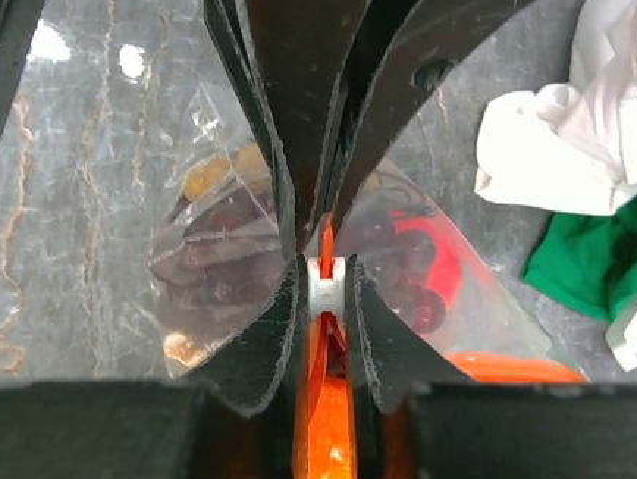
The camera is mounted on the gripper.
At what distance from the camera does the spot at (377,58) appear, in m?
0.101
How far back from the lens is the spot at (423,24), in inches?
3.6
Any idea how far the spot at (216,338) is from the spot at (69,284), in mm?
91
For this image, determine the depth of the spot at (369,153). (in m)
0.128
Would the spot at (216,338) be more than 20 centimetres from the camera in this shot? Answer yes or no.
Yes
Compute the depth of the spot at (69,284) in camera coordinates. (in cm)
33.9
